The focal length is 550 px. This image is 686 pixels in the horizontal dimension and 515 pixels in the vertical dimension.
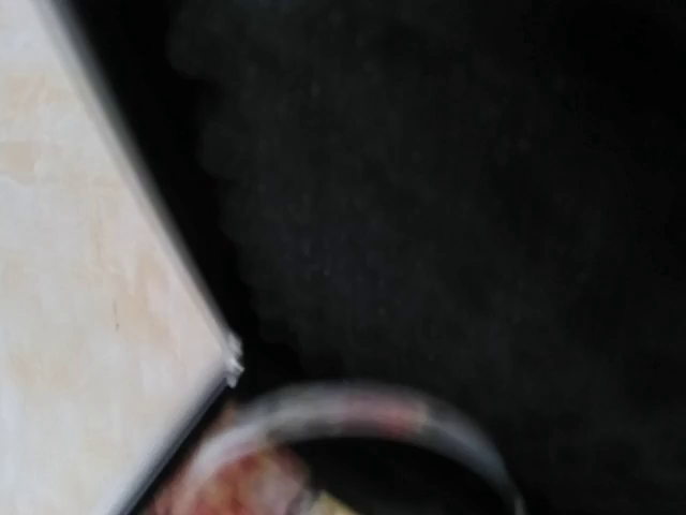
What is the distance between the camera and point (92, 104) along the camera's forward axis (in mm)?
275

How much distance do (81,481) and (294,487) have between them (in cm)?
9.3

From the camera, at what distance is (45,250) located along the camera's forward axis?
9.36 inches

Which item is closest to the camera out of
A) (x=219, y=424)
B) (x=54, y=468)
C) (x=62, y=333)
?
(x=219, y=424)

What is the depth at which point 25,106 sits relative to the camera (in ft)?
0.891

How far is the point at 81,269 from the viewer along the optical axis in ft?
0.771

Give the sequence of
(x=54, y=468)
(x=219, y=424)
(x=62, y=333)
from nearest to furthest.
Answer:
(x=219, y=424) → (x=54, y=468) → (x=62, y=333)

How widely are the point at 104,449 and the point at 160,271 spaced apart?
0.261 feet

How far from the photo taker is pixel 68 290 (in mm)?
231

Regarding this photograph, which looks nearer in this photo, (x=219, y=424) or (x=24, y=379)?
(x=219, y=424)

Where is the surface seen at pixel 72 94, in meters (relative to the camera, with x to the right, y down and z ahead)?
(-0.146, -0.089, 0.276)

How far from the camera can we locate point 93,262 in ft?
0.778

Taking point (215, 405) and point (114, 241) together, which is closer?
point (215, 405)

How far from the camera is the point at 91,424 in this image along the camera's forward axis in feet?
0.681

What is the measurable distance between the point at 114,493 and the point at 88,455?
0.019 m

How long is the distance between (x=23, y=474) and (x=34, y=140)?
0.167 metres

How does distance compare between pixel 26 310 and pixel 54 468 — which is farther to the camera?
pixel 26 310

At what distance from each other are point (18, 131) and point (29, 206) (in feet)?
0.165

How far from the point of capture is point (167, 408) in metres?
0.213

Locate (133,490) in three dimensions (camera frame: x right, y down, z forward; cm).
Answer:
(-8.0, 9.2, 19.8)

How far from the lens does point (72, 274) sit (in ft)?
0.767

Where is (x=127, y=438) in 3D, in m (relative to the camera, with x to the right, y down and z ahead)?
(-0.085, 0.073, 0.207)
